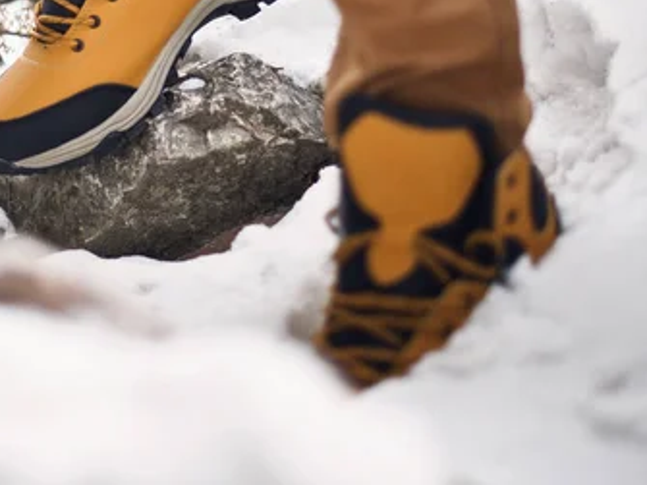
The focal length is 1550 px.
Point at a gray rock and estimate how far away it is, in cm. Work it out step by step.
Position in the image: (182, 171)
Endpoints: (24, 232), (321, 113)
Span in pixels = √((321 - 24)² + (232 - 113)²) = 320 px
True span ≈ 23.8 cm
Distance = focal length × true span / span in pixels = 1550 × 23.8 / 320 = 115.3 cm
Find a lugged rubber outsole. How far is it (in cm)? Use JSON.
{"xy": [172, 80], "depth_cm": 115.8}
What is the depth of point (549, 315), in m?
0.810
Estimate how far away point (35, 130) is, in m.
1.085
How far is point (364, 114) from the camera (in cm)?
80.9
